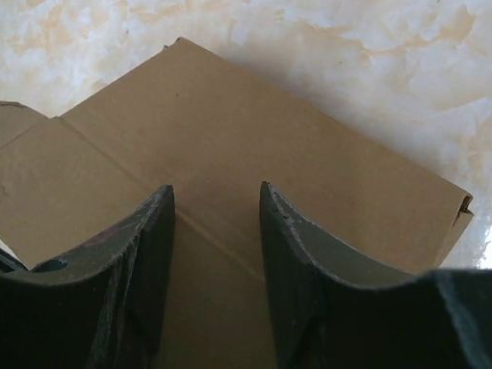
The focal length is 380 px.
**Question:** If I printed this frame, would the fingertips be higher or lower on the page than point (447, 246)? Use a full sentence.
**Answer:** The fingertips are higher in the frame.

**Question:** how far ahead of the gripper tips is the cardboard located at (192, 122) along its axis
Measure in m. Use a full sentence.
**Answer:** The approach-axis offset between the TCP and the cardboard located at (192, 122) is 0.046 m.

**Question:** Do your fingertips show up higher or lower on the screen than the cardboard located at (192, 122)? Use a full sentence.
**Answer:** The fingertips are lower in the image.

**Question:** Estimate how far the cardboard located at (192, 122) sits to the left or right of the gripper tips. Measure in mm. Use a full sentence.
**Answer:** The horizontal offset in the image from the tool tip to the cardboard located at (192, 122) is 13 mm to the left.

